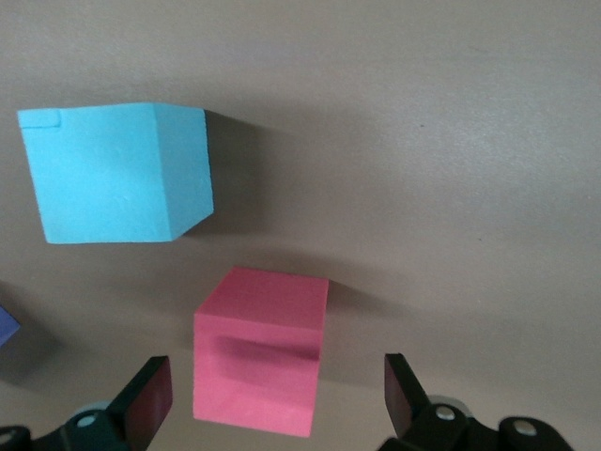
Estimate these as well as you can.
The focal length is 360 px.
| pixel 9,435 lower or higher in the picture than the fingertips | lower |
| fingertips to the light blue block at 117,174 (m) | 0.107 |
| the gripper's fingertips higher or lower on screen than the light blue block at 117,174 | lower |
